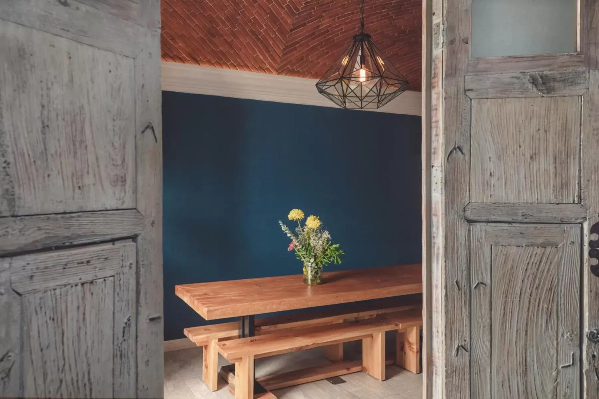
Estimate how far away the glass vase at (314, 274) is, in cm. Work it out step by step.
Endpoints: (313, 266), (313, 285)
Real size ≈ 13.7 cm
Apparent size = 285 - 266 = 19 px
Focal length ≈ 450 px
Depth = focal length × real size / apparent size = 450 × 13.7 / 19 = 324.5 cm
